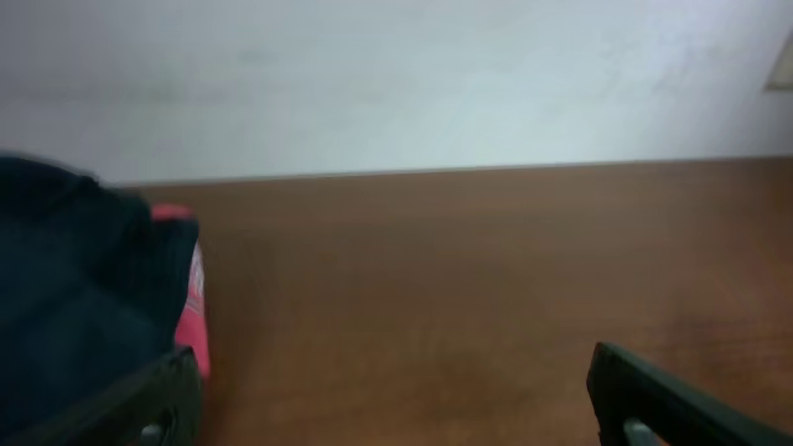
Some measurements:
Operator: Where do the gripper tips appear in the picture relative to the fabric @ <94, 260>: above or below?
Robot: below
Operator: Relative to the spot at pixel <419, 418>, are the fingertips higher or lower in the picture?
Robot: higher
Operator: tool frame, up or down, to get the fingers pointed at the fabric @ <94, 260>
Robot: down
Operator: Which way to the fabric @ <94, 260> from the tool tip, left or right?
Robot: left
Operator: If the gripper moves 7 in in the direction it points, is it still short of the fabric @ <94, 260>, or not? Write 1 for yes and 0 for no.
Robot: 0
